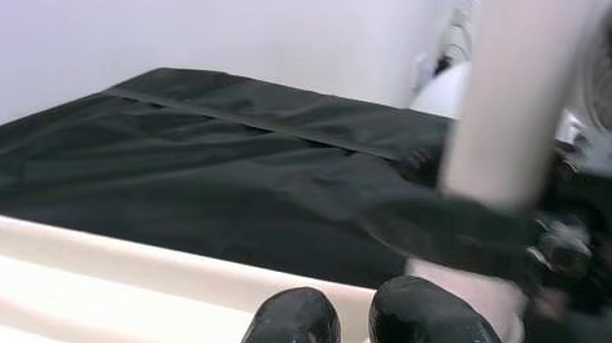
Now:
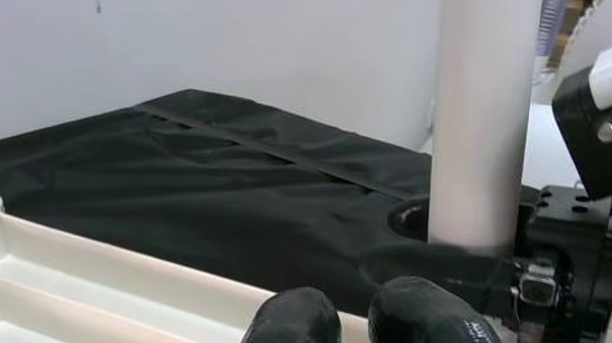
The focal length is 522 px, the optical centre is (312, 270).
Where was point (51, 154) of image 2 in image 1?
[19, 147]
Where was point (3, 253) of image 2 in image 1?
out of view
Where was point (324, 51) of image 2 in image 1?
[295, 15]
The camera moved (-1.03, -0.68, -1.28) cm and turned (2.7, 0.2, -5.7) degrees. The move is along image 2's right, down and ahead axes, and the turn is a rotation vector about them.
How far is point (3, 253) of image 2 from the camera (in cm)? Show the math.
Same point in image 1: out of view, so can't triangulate
Estimated depth ≈ 33.5 cm
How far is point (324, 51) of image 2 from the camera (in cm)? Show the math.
Same point in image 1: (295, 15)
Lens distortion: small
Corrected for the turn = (295, 15) rotated by (-2.7, -0.2, 5.7) degrees = (317, 44)
Disparity in x = 317 - 324 = -7 px, too small to triangulate
Estimated depth ≈ 83.1 cm
